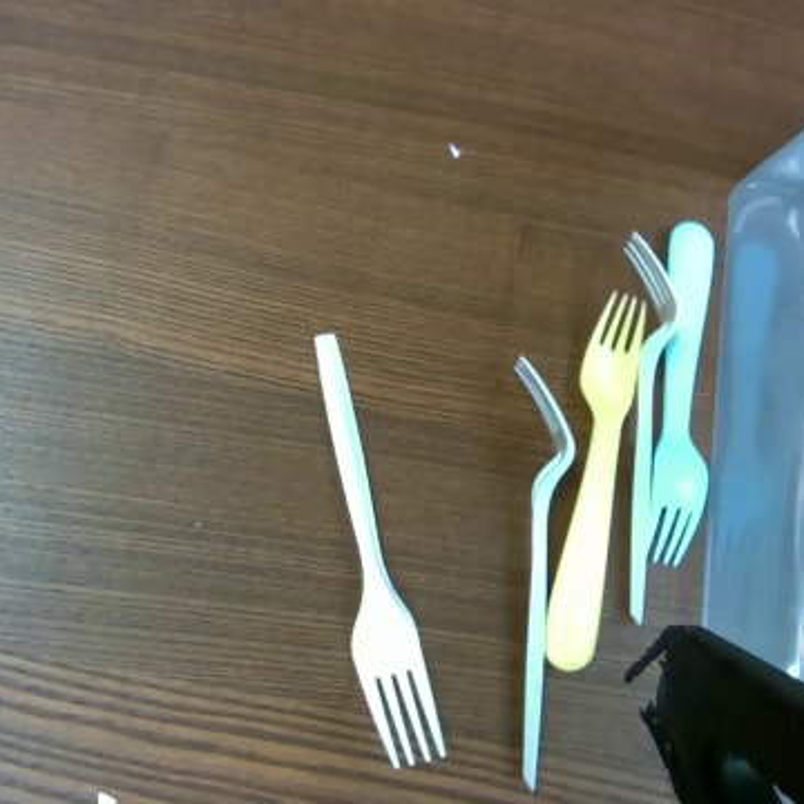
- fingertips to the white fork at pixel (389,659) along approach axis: 5.3 inches.
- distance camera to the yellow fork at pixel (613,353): 12.5 inches.
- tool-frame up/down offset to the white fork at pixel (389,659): 5.4 inches down.
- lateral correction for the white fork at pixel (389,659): Right.
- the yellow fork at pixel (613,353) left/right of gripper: Right.
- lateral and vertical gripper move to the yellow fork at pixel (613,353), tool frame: 5.1 inches to the right, 1.9 inches down.
